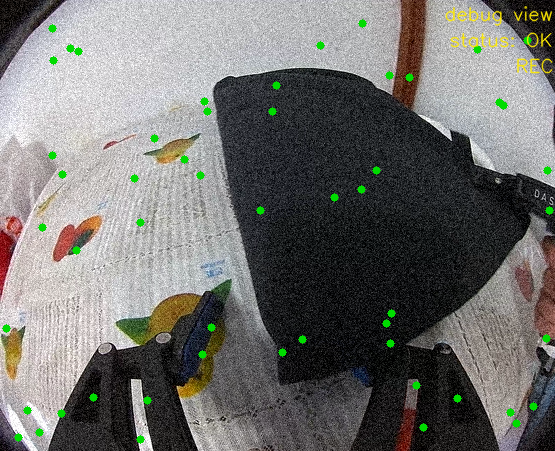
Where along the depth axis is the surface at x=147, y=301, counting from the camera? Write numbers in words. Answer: twelve centimetres
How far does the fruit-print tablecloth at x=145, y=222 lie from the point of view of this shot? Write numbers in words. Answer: seventeen centimetres
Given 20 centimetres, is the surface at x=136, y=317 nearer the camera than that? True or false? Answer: true
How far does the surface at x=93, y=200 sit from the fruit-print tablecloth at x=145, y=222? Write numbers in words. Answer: twelve centimetres
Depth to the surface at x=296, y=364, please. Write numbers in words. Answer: seven centimetres
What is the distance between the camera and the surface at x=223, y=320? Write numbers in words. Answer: twelve centimetres
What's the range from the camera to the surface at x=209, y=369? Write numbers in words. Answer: ten centimetres
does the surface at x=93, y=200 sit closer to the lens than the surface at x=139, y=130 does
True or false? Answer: true
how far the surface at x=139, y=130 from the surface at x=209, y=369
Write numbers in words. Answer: forty-one centimetres
